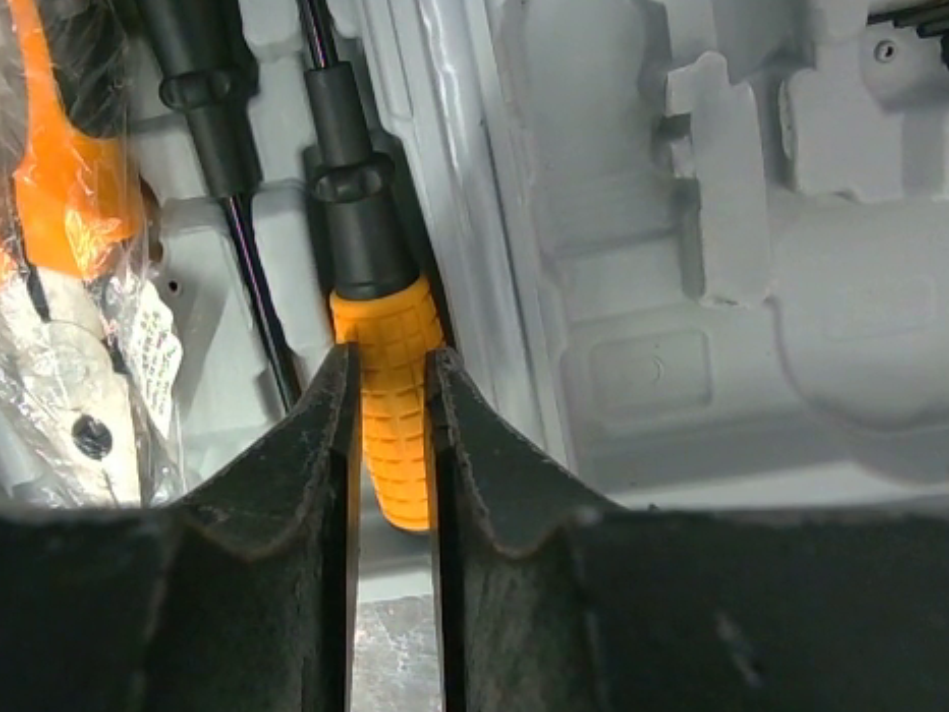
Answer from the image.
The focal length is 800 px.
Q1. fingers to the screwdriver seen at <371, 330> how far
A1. ~7 mm

